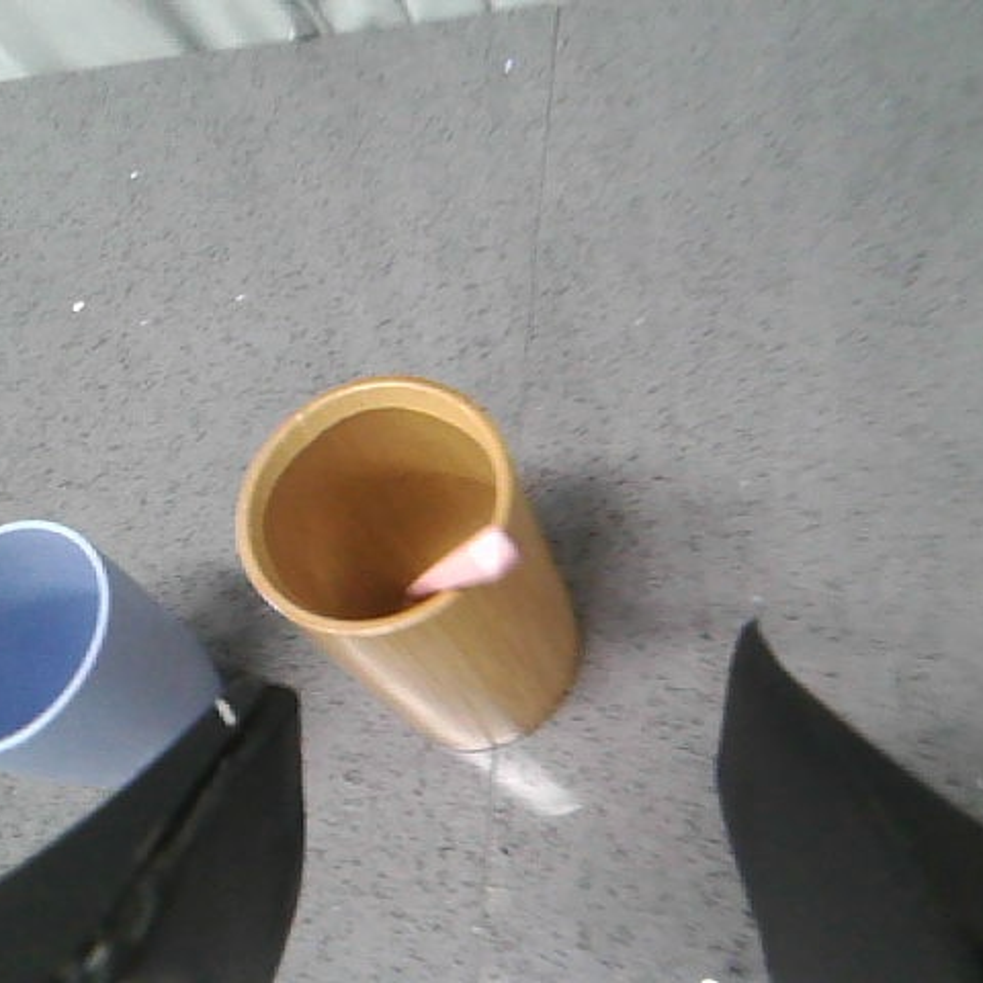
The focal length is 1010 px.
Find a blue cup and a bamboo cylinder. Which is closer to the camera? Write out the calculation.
Blue cup: at (33, 664), depth ≈ 37.9 cm
Bamboo cylinder: at (390, 469), depth ≈ 33.6 cm
Compare the depths: 33.6 < 37.9
Closer to the camera: bamboo cylinder
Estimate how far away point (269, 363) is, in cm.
49.5
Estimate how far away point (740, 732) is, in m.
0.106
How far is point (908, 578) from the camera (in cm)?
37.1
